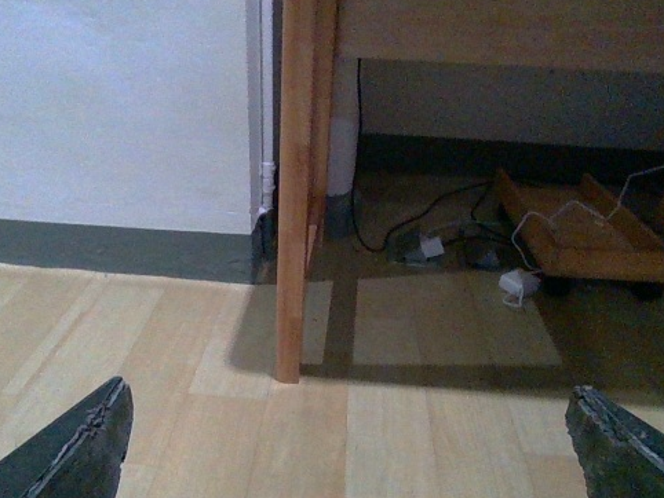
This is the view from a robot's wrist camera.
Input: Could you estimate how far the spot at pixel <413, 483> is from the camera?
A: 50.5in
B: 27.5in
Output: B
Input: How far is the spot at pixel <70, 487> from where the picture was taken?
A: 6.4in
B: 1.3in
C: 14.1in
D: 2.9in
Output: D
Input: Can you see whether the spot at pixel <2, 394> or the spot at pixel <440, 281> is farther from the camera?
A: the spot at pixel <2, 394>
B: the spot at pixel <440, 281>
Output: B
Input: depth of the spot at pixel <22, 489>
A: 5.4in
B: 2.6in
C: 3.8in
Output: B
Input: What's the distance from my viewpoint to the spot at pixel <401, 482>?
A: 58.5in
B: 27.5in
Output: B
